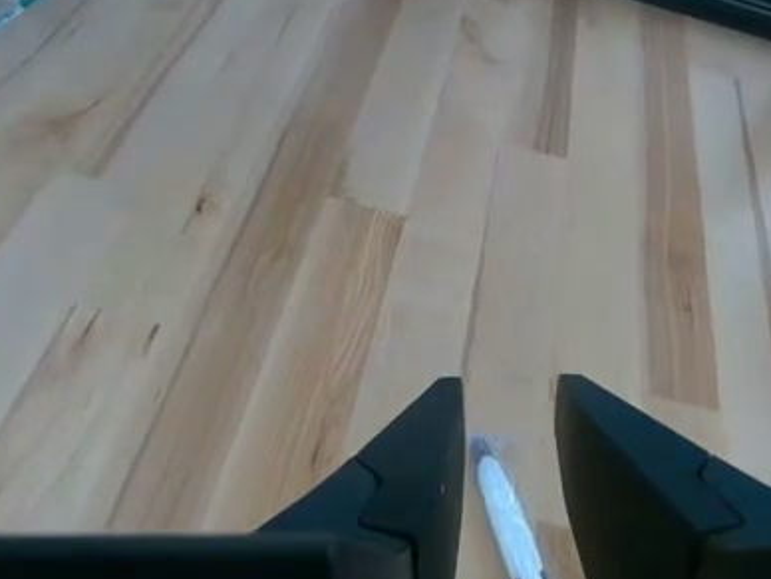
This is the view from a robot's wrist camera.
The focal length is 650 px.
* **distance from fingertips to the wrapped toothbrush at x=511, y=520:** 0.172m
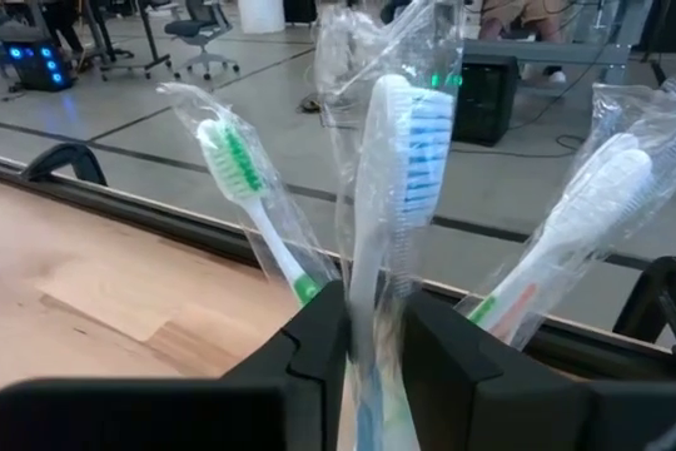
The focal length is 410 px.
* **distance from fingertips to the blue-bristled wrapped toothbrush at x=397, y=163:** 0.039m
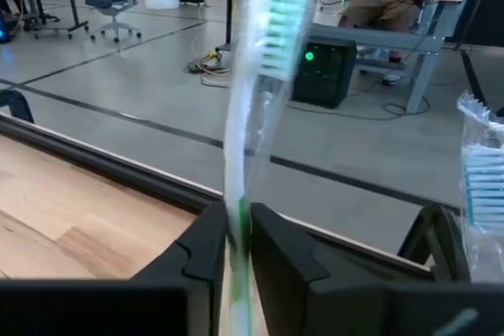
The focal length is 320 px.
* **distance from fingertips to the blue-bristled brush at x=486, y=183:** 0.087m
